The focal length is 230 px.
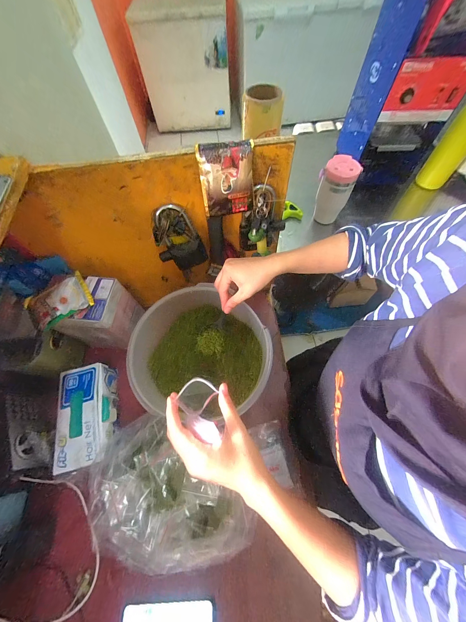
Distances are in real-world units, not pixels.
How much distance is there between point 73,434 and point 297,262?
56.5 cm

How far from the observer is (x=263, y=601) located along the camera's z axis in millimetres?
444

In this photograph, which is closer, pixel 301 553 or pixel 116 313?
pixel 301 553

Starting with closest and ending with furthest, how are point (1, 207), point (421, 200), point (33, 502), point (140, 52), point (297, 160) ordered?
point (1, 207)
point (33, 502)
point (421, 200)
point (297, 160)
point (140, 52)

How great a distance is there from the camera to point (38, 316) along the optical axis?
1.519 ft

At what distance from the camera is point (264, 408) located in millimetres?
568

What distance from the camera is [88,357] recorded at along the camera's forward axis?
0.628 metres

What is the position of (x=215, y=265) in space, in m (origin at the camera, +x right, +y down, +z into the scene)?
(-0.040, -0.103, 0.533)

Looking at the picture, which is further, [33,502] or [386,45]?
[386,45]

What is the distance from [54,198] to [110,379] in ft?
1.325

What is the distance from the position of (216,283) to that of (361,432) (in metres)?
0.287

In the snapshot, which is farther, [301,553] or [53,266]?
[53,266]

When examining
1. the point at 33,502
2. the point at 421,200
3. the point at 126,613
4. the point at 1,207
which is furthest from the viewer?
the point at 421,200

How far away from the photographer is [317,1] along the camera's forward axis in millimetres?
1622

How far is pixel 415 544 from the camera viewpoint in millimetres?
207

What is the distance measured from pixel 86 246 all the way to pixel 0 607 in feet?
2.137

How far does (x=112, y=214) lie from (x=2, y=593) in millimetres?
694

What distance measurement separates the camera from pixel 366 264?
397 millimetres

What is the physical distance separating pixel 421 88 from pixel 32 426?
1.197m

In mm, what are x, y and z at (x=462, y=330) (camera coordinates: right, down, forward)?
(175, 15, 178)

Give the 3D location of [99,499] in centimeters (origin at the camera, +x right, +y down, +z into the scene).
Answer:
(-24.7, 34.8, 43.3)

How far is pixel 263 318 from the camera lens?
2.186ft

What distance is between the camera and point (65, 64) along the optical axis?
51.2cm
